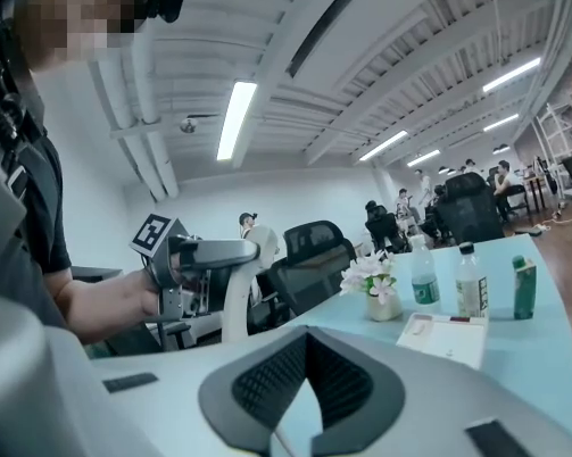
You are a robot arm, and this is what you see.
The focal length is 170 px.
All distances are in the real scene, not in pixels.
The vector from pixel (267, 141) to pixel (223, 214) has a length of 5.1 feet.
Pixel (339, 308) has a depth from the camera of 2.0 feet.
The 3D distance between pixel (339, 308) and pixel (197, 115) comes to 7.1 feet.
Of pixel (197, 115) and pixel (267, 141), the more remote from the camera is pixel (267, 141).
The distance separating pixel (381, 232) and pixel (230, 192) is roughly 8.7 feet.
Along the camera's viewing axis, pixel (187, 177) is 9.1 feet out.
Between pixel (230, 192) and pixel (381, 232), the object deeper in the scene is pixel (230, 192).
